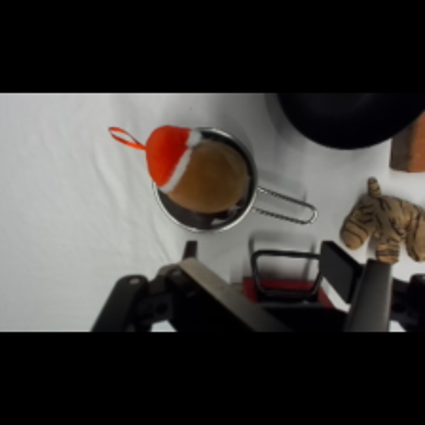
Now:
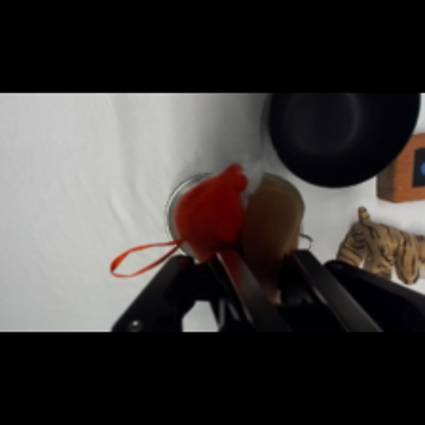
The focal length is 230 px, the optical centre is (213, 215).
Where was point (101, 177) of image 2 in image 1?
[85, 132]
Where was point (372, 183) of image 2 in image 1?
[387, 151]
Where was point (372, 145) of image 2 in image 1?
[392, 103]
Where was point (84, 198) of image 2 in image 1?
[66, 155]
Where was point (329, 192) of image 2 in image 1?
[337, 159]
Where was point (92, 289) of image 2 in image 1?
[76, 256]
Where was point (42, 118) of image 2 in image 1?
out of view
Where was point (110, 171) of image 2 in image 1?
[95, 126]
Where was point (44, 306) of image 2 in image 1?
[26, 273]
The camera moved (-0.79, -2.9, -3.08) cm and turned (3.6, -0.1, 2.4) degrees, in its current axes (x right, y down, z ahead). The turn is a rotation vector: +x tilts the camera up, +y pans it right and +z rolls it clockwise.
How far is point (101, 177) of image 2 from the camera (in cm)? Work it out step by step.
Match in image 1: (85, 132)
Lens distortion: small
With the camera's turn undone = (85, 132) rotated by (-3.6, 0.1, -2.4) degrees = (85, 153)
Disparity in y = 153 - 177 = -24 px
Pixels from centre = 153 - 215 = -62 px
Depth = (focal length × move down - pixels from centre × move ahead) / disparity = (230 × (-2.9) - (-62) × (-3.08)) / (-24) = (-667 - 190.96) / (-24) = -857.96 / (-24) = 35.7 cm
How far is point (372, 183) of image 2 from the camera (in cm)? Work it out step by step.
Match in image 1: (387, 151)
Lens distortion: small
With the camera's turn undone = (387, 151) rotated by (-3.6, 0.1, -2.4) degrees = (382, 159)
Disparity in y = 159 - 183 = -24 px
Pixels from centre = 159 - 215 = -56 px
Depth = (focal length × move down - pixels from centre × move ahead) / disparity = (230 × (-2.9) - (-56) × (-3.08)) / (-24) = (-667 - 172.48) / (-24) = -839.48 / (-24) = 35.0 cm
